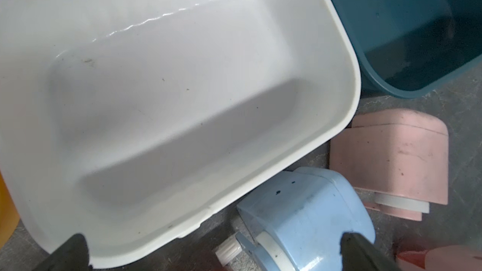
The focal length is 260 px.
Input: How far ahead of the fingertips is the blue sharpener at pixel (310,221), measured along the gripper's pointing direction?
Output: 1.9 in
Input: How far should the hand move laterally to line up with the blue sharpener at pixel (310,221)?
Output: 2.4 in to the right
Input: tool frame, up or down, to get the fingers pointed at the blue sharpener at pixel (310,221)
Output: down
